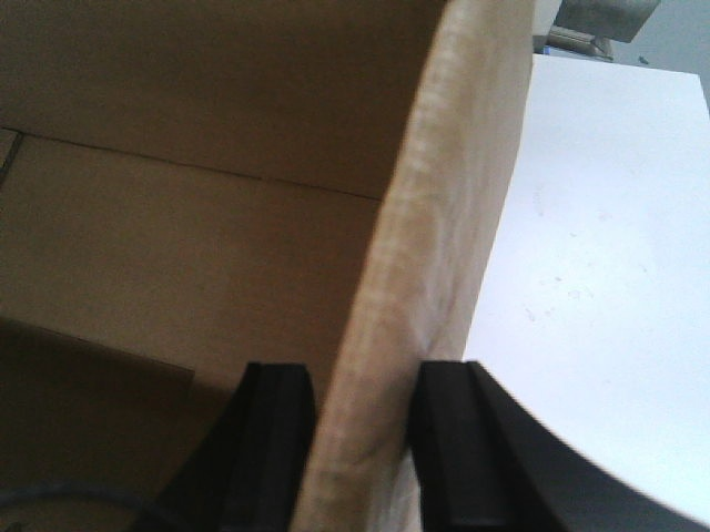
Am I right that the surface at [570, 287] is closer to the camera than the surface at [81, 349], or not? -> no
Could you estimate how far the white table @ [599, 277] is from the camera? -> 51.0 cm
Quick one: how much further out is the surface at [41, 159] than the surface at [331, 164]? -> 7.8 cm
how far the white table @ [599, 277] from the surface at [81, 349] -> 43.2 cm
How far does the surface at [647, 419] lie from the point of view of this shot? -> 44.3 cm
